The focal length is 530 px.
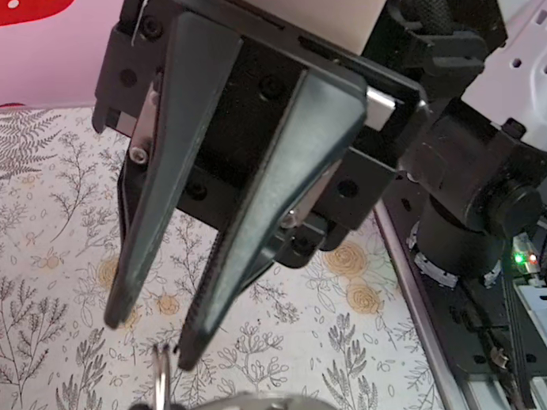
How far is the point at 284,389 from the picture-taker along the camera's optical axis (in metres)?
0.430

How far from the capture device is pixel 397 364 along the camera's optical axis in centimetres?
45.1

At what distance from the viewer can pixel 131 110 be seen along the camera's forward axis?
0.602 feet

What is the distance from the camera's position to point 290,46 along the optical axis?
0.509 feet

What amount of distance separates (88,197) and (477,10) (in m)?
0.400

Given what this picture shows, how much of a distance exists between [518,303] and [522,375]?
0.068m

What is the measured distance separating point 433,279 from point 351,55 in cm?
35.4

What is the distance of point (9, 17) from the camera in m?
0.599

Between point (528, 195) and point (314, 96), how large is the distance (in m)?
0.288

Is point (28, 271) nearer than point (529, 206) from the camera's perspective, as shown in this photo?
No

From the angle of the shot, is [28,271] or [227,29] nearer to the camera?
[227,29]

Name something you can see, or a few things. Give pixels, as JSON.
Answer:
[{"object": "small split ring", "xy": [161, 381]}]

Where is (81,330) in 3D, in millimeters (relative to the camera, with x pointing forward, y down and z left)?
(438, 98, 164)

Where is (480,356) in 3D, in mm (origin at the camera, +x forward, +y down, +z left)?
(453, 100, -145)

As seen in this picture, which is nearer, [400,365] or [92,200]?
[400,365]

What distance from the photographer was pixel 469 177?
40.2 centimetres

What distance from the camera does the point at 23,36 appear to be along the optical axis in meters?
0.617

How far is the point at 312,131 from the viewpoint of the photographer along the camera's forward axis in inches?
5.64
